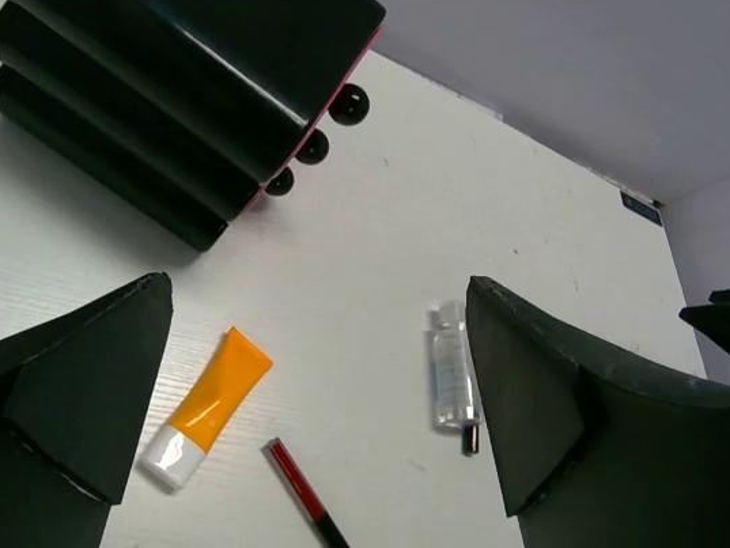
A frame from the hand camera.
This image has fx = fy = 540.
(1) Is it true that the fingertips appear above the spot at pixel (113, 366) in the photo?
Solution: yes
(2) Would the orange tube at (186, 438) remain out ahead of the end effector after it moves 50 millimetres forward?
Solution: no
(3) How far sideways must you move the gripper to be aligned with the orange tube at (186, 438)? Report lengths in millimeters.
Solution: left by 98 millimetres
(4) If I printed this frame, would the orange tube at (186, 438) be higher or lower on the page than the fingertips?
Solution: lower
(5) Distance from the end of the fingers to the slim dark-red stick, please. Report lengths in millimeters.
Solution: 319 millimetres
